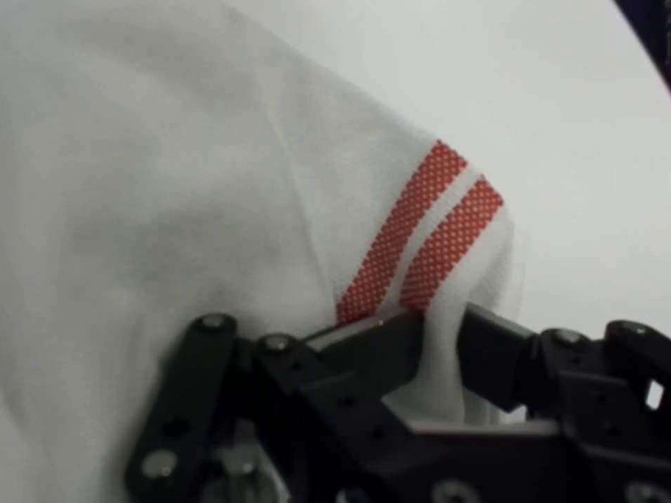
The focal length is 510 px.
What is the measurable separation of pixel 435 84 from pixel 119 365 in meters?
0.129

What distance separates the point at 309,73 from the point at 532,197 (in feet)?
0.296

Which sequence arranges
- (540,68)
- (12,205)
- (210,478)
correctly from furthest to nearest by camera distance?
(540,68) > (12,205) > (210,478)

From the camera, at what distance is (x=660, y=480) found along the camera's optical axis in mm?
75

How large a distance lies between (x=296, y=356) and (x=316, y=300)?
0.111 ft

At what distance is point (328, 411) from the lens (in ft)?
0.286

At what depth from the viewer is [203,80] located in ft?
0.455

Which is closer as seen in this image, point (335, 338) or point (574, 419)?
point (574, 419)

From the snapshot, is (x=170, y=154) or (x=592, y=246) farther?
(x=592, y=246)

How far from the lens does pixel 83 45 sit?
0.130 m

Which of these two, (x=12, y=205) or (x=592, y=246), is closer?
(x=12, y=205)

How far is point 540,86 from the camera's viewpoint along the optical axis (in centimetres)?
18.5

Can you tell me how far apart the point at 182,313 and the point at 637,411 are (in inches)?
4.07

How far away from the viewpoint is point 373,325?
0.432 ft

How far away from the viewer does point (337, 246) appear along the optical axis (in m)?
0.145

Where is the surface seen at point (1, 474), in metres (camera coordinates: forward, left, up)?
(0.119, 0.079, -0.053)

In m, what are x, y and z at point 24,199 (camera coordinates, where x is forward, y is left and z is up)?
(0.122, 0.076, 0.013)

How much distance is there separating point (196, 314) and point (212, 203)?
0.030 metres

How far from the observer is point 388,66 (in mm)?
166

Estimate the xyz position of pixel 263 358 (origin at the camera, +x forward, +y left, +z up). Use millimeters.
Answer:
(109, 15, -23)

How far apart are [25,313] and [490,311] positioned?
0.411 feet

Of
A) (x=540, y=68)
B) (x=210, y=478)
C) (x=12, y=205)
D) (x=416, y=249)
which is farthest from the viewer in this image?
(x=540, y=68)

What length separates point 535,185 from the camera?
0.598 ft
